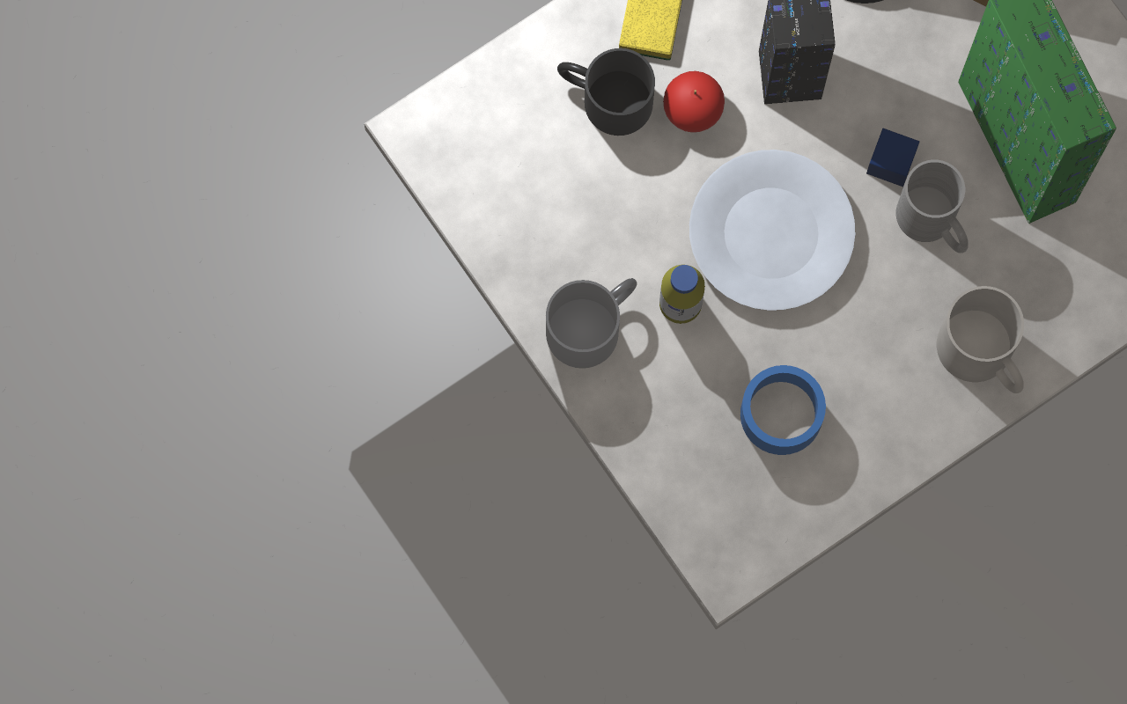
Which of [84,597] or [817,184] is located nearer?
[817,184]

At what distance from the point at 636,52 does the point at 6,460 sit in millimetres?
1112

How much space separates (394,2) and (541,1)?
199 mm

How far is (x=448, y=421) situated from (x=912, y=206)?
89.9 cm

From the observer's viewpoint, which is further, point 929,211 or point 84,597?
point 84,597

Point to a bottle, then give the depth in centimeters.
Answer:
(681, 294), 399.3 centimeters

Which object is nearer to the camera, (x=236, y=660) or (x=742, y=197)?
(x=742, y=197)

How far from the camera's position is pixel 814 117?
13.597ft

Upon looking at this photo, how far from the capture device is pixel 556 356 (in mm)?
4073

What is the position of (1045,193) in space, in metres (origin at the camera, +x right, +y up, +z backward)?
(0.537, 0.177, -3.990)

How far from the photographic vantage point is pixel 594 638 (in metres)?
4.617

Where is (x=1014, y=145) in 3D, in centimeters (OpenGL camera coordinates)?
(50.7, 23.2, -402.3)

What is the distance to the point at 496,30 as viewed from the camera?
4.799 metres

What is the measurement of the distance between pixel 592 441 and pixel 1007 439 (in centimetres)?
82.6

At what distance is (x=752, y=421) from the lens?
401.6cm

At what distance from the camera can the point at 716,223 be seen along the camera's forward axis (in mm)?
4107

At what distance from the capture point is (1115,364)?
470.0 centimetres

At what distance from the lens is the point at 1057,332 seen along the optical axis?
13.415 ft
